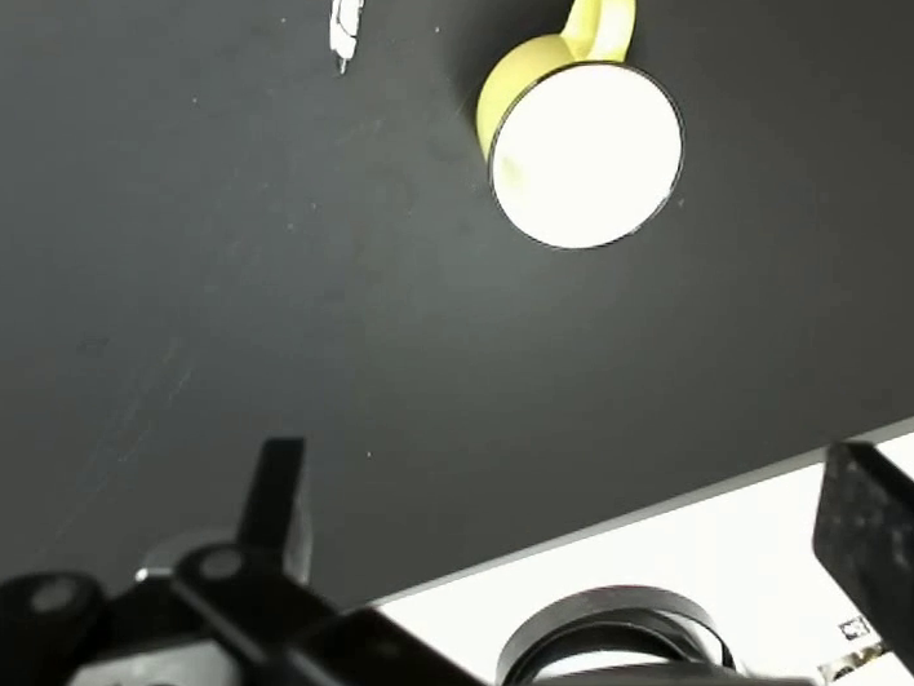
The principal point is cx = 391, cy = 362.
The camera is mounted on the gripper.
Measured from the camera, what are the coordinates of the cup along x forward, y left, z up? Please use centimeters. (44.4, -8.8, 11.5)
